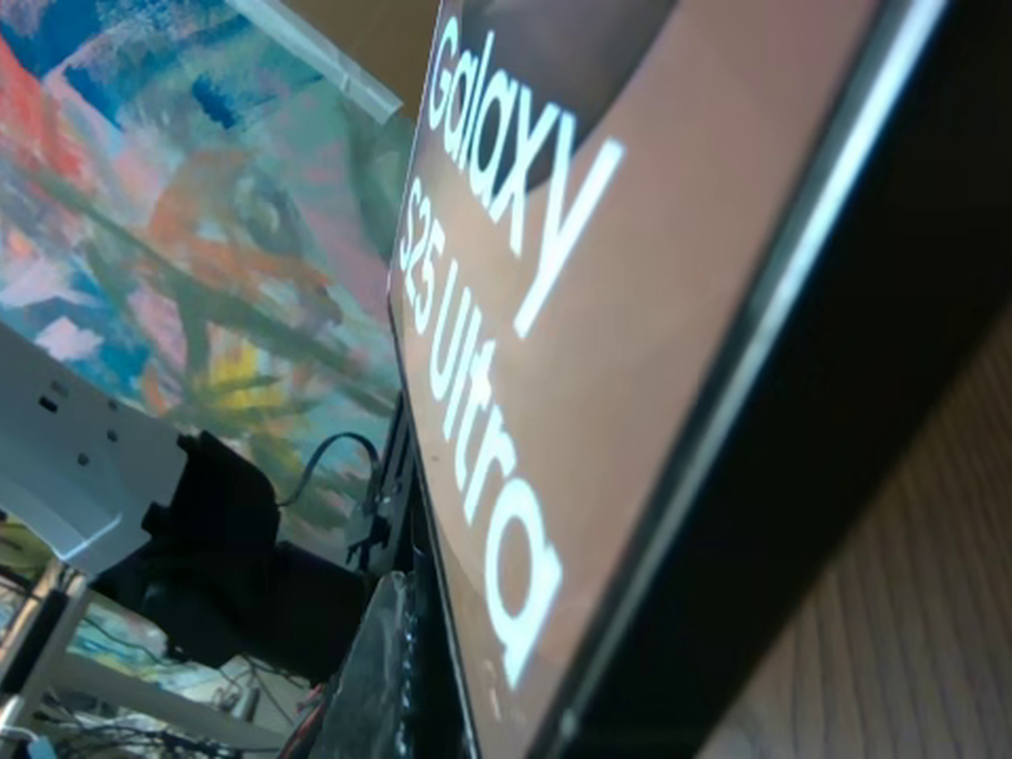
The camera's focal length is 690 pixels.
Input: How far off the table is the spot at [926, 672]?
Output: Its height is 0mm.
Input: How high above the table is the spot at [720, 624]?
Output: Its height is 178mm.
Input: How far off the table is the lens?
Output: The camera is at 219mm.
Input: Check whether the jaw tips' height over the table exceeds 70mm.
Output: Yes
